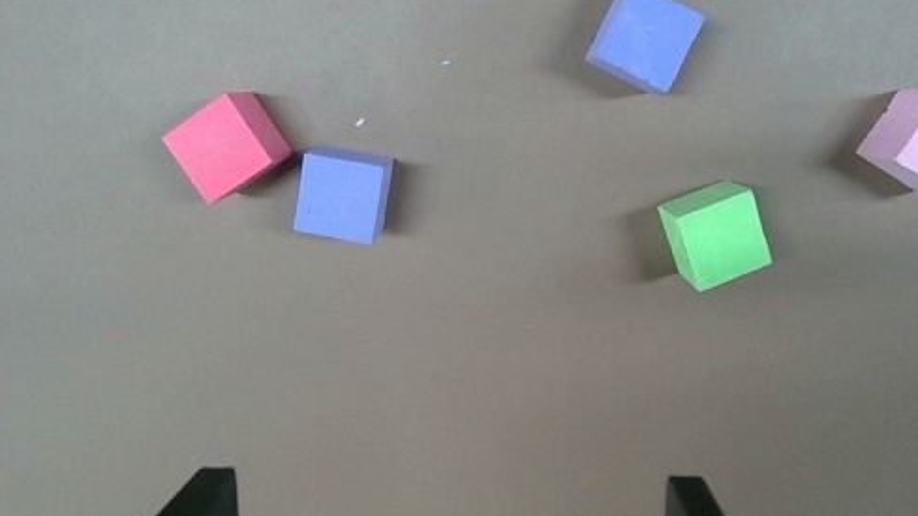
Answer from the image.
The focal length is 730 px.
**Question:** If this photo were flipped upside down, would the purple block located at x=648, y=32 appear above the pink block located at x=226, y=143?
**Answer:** No.

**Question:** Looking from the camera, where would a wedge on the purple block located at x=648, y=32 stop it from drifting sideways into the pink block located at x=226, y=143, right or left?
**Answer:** Left.

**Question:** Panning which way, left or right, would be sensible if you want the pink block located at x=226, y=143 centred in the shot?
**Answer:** Left.

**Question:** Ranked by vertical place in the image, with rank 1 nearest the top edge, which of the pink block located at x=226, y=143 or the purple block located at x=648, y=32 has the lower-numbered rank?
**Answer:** The purple block.

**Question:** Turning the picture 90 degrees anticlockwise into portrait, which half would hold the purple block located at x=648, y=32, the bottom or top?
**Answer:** Top.

